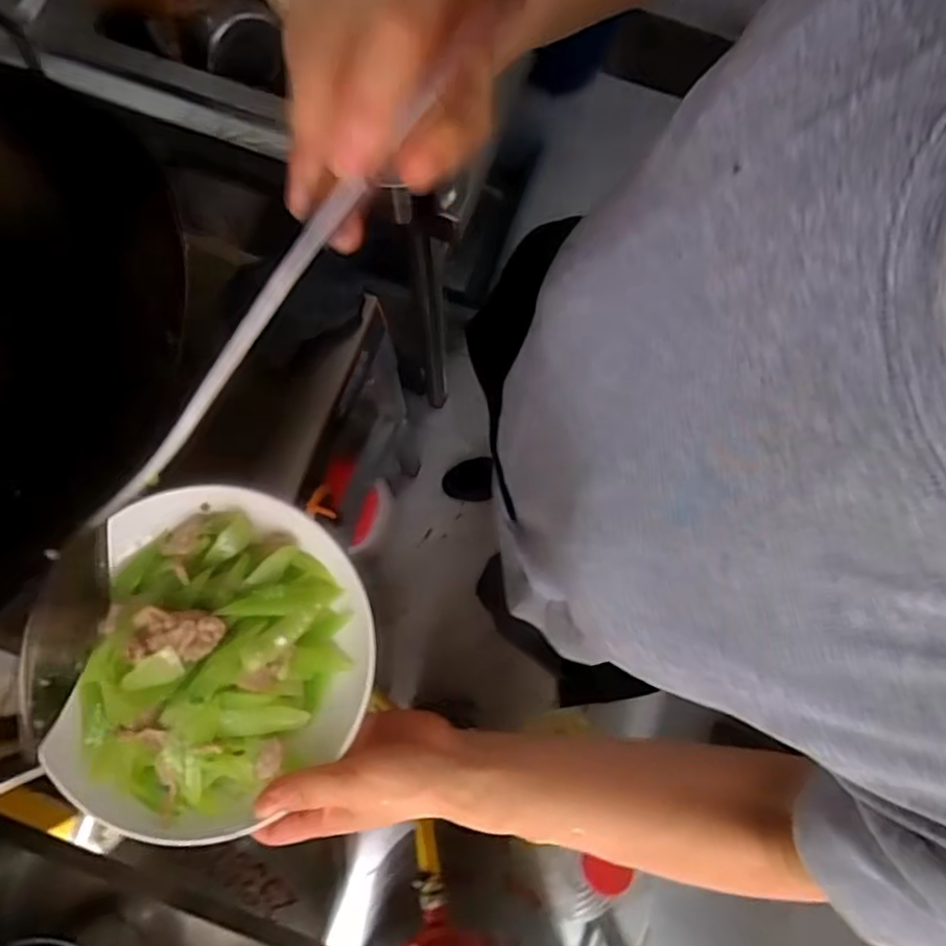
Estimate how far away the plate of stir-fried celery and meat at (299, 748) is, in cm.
39.8
